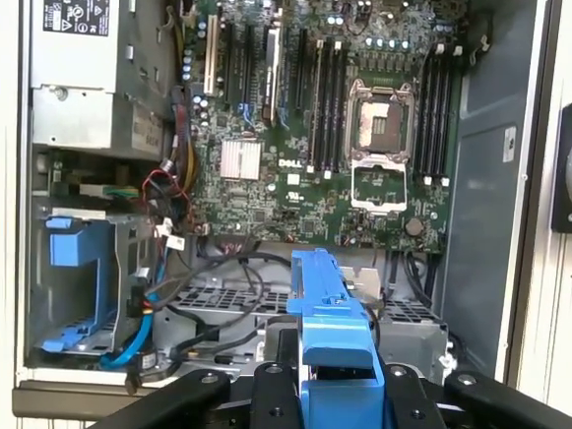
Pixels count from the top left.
Question: At what distance from the camera does the spot at x=107, y=122 appear in m?
Answer: 0.317 m.

Question: Does this frame include the motherboard? True or false?
Answer: True.

